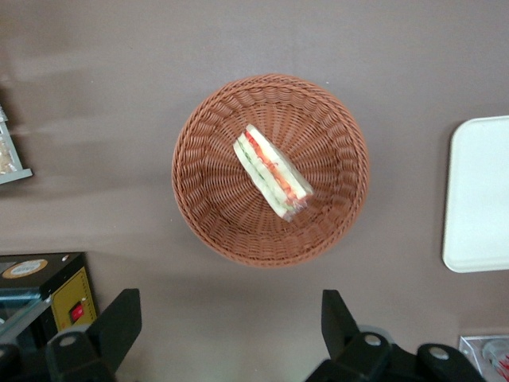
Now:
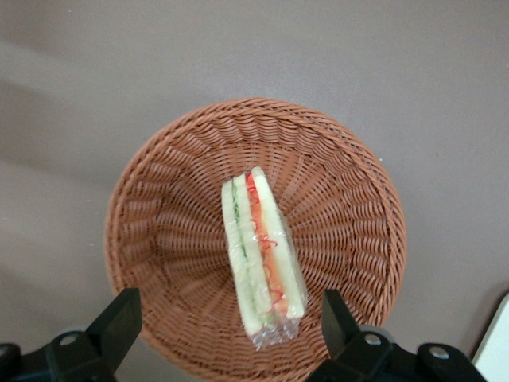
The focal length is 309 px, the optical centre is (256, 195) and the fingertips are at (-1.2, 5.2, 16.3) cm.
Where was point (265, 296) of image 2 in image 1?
[281, 192]
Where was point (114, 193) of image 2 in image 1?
[172, 179]
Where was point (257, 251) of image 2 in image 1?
[267, 172]
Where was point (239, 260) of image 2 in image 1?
[260, 182]
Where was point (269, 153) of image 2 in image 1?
[252, 112]
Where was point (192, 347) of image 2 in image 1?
[260, 252]
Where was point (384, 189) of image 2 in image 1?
[331, 102]
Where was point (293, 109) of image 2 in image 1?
[253, 79]
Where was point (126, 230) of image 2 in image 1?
[189, 198]
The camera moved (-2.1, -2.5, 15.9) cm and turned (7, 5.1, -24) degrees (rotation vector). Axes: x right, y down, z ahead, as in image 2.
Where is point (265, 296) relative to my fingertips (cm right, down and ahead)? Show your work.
In image 1: (281, 192)
Lens distortion: small
Without the rotation = (281, 192) rotated by (-7, -5.1, 24) degrees = (246, 234)
Parallax in y = 234 − 296 = -62 px
Pixels from centre = 234 − 195 = 39 px
Depth = (focal length × move down − pixels from centre × move ahead) / parallax = (309 × (-2.5) − 39 × 15.9) / (-62) = (-772.5 − 620.1) / (-62) = -1392.6 / (-62) = 22.5 cm
Right of the camera = (x − centre x) × depth / focal length = (265 − 256) × 22.5 / 309 = 0.7 cm
Down from the camera = (y − centre y) × depth / focal length = (296 − 195) × 22.5 / 309 = 7.4 cm
From the fingertips = (right, down, depth) − fingertips = (0.7, 7.4, 22.5) − (-1.2, 5.2, 16.3) = (1.9, 2.2, 6.2) cm
Between the fingers? no
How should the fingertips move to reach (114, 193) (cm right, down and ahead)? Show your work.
In image 1: (172, 179)
Lens distortion: small
Without the rotation = (172, 179) rotated by (-7, -5.1, 24) degrees = (149, 176)
Parallax in x = 149 − 114 = 35 px
Pixels from centre = 149 − 256 = -107 px
Depth = (focal length × move right − pixels from centre × move ahead) / parallax = (309 × (-2.1) − (-107) × 15.9) / 35 = (-648.9 − (-1701.3)) / 35 = 1052.4 / 35 = 30.1 cm
Right of the camera = (x − centre x) × depth / focal length = (114 − 256) × 30.1 / 309 = -13.8 cm
Down from the camera = (y − centre y) × depth / focal length = (193 − 195) × 30.1 / 309 = -0.2 cm
From the fingertips = (right, down, depth) − fingertips = (-13.8, -0.2, 30.1) − (-1.2, 5.2, 16.3) = (-12.6, -5.4, 13.8) cm
Between the fingers? no
